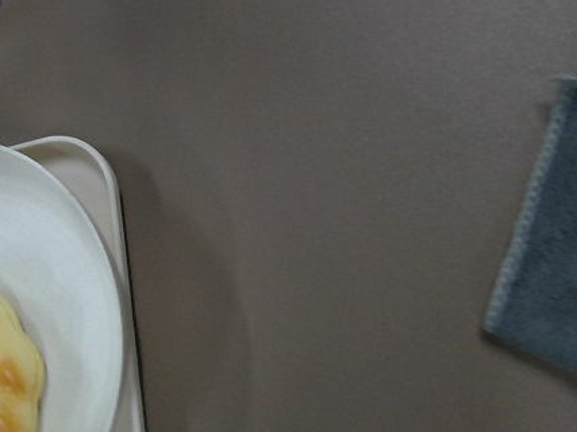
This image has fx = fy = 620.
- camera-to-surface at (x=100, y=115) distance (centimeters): 31.4
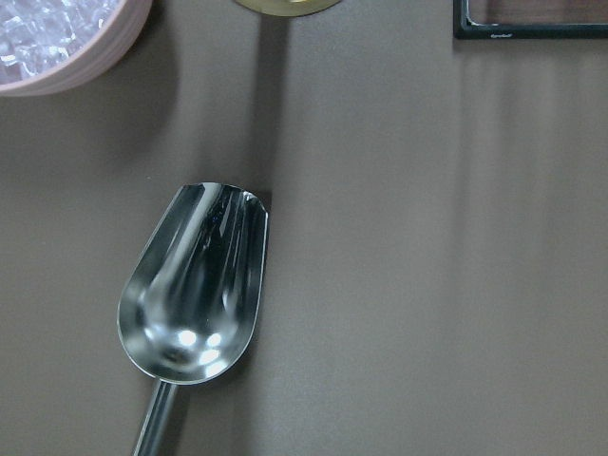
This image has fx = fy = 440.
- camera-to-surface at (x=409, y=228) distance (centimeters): 34.9
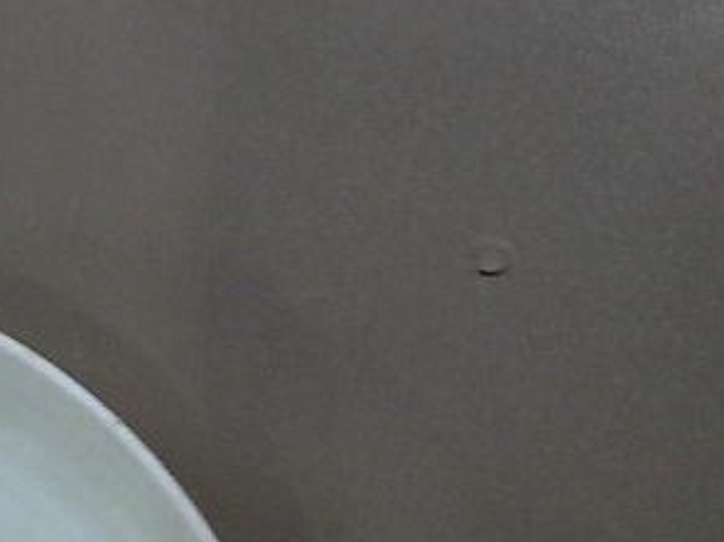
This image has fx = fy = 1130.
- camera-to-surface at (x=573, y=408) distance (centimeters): 19.1
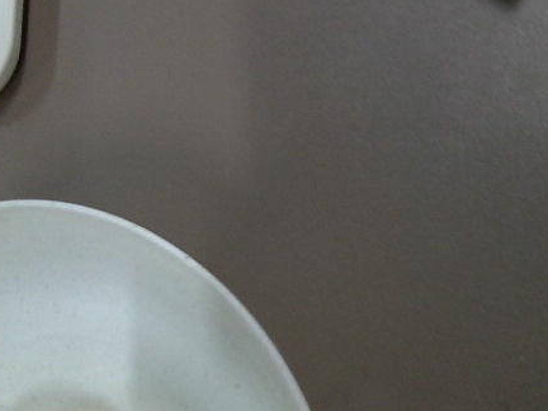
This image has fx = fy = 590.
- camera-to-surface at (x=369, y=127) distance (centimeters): 24.4
